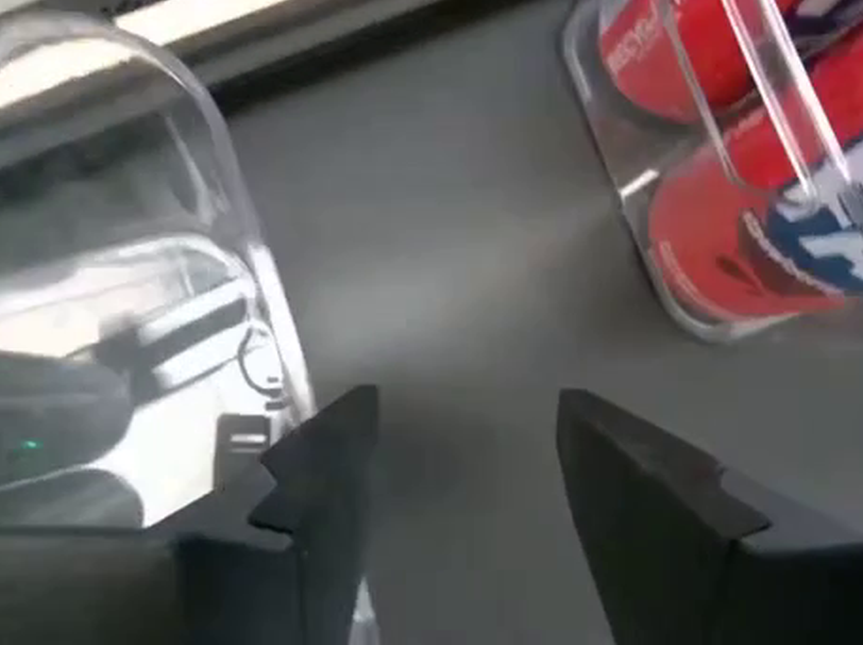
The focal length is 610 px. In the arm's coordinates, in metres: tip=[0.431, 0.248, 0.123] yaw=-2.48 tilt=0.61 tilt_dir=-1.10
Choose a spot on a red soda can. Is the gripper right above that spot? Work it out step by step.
Red soda can: pixel (760, 257)
Going straight down, the gripper lands at: (402, 441)
Error right in the picture ≈ 0.091 m
Error up in the picture ≈ 0.047 m
Picture right, in the arm's axes = (cos(yaw), sin(yaw)) = (cos(-2.48), sin(-2.48)) = (-0.789, -0.614)
Picture up, in the arm's axes = (-sin(yaw), cos(yaw)) = (0.614, -0.789)
Move = error right × picture right + error up × picture up = 0.091 × (-0.789, -0.614) + 0.047 × (0.614, -0.789) = (-0.043, -0.093) m
New position = tip + move = (0.431, 0.248) + (-0.043, -0.093) = (0.388, 0.155) m
Length of the move = √((-0.043)² + (-0.093)²) = 0.102 m
Lined up (within 0.02 m)? 0.102 ≥ 0.02, so no
